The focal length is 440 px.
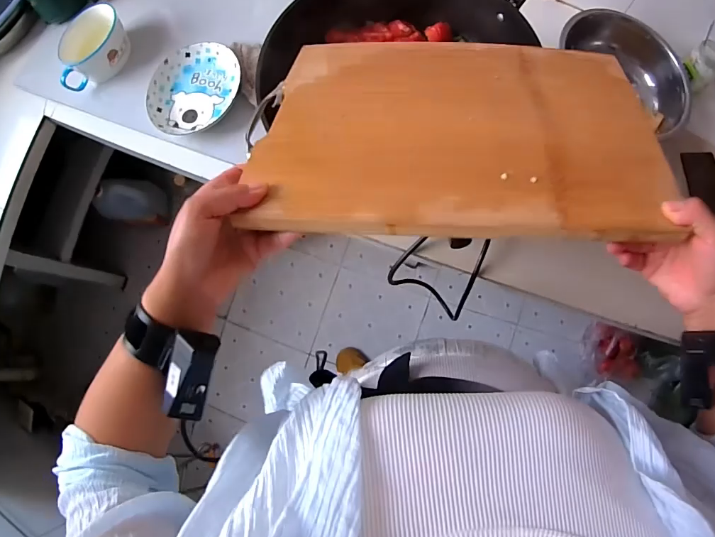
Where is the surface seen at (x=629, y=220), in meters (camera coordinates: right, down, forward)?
(0.196, -0.030, 0.270)

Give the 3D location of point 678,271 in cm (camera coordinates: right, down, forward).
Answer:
(26.4, 1.0, 29.1)

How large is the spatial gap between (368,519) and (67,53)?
0.929 metres

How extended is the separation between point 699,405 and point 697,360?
0.157 feet

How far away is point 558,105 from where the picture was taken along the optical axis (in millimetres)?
337

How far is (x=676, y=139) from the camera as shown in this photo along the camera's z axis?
0.624 meters

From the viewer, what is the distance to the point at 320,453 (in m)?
0.242

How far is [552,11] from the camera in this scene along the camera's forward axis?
27.42 inches

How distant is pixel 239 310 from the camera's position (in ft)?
4.424

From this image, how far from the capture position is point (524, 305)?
1.291 metres

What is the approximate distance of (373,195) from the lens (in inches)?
12.09

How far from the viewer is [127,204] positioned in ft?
4.061

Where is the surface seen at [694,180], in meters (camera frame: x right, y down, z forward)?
(0.624, -0.149, 0.620)

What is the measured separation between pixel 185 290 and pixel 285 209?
0.313 feet

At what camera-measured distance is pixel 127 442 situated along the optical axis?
0.290 meters

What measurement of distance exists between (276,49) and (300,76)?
85 mm
